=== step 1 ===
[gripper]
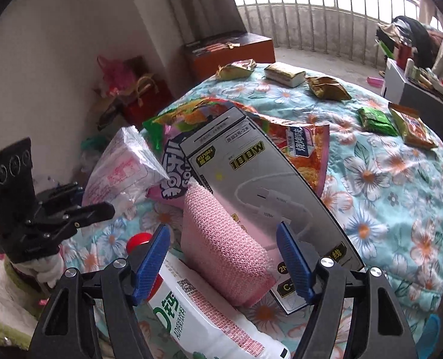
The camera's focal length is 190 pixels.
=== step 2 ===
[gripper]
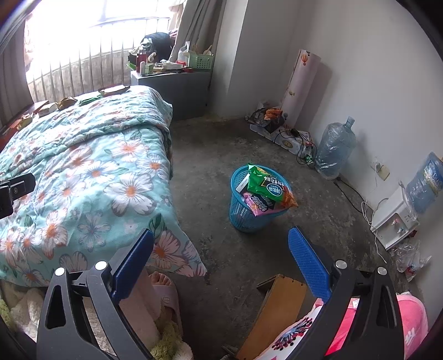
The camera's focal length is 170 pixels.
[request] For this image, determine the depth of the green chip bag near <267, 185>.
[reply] Roughly 59 centimeters.
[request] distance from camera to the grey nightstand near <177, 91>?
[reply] Roughly 113 centimeters.
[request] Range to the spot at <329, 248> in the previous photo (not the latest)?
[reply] Roughly 13 centimeters.
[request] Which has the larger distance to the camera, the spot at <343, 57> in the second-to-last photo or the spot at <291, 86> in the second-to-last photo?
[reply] The spot at <343, 57> in the second-to-last photo.
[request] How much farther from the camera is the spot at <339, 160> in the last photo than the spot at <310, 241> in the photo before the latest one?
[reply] 90 centimeters.
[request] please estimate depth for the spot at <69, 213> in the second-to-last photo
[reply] Roughly 13 centimeters.
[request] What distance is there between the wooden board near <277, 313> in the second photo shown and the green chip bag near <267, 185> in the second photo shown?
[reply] Roughly 44 centimeters.
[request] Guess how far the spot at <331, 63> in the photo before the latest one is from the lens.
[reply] Roughly 135 centimeters.
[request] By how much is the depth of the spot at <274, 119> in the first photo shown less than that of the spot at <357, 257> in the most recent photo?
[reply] 49 centimeters.
